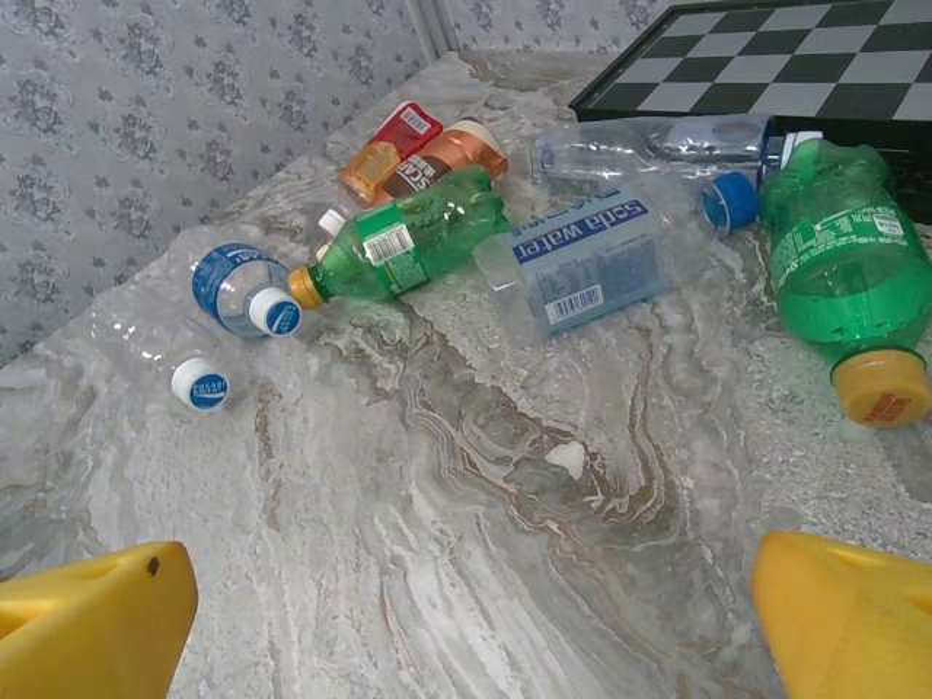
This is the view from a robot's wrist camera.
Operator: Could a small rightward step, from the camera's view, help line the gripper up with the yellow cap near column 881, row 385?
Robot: Yes.
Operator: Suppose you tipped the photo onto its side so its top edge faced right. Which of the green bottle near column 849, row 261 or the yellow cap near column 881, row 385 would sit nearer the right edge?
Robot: The green bottle.
